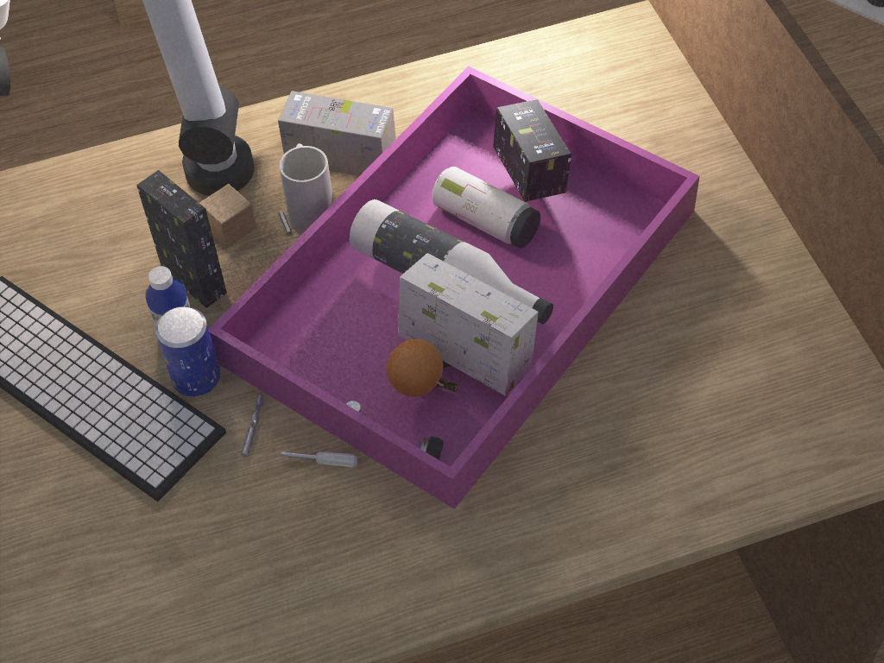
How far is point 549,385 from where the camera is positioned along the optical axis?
1962mm

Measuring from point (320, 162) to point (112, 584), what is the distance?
664 mm

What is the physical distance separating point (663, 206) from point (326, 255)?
494 mm

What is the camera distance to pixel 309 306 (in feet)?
6.785

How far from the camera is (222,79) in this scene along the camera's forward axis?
3593mm

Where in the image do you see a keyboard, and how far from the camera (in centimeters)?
(98, 396), 197.8 centimeters

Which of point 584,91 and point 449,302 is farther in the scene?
point 584,91

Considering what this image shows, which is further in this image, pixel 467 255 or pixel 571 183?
pixel 571 183

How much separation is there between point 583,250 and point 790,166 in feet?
1.023

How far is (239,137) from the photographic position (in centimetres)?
222.3

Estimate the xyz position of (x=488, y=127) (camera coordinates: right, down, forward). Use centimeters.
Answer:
(7.1, -31.2, 225.9)

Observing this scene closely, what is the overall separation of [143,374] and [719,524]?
78.6 cm

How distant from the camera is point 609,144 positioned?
2.143 meters

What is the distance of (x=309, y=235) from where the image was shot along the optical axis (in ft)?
6.729

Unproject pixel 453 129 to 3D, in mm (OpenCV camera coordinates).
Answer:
(18, -308, 2258)

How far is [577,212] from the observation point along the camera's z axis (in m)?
2.152

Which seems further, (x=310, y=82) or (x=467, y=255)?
(x=310, y=82)

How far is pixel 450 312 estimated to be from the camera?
1905 millimetres

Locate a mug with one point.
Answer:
(306,186)
